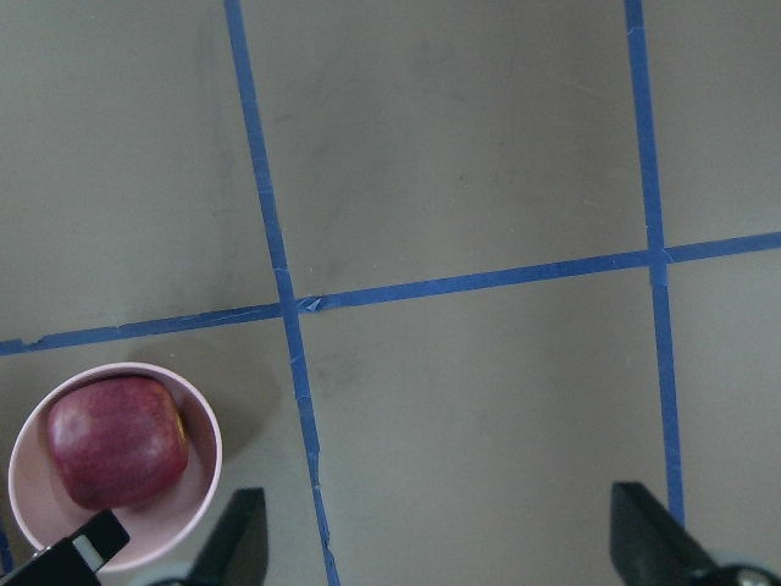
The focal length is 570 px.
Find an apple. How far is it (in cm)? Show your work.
Pixel: (117, 442)
Endpoints: (97, 382), (138, 504)
Span in the image = √((138 − 97)² + (504 − 382)²) = 129 px
Actual span ≈ 8.0 cm
Distance from the camera = focal length × actual span / span in the image = 570 × 8.0 / 129 = 35.3 cm
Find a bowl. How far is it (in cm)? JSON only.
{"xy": [159, 524], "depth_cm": 35.8}
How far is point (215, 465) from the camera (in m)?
0.36
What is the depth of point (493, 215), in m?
0.35
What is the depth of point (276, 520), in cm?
39.5
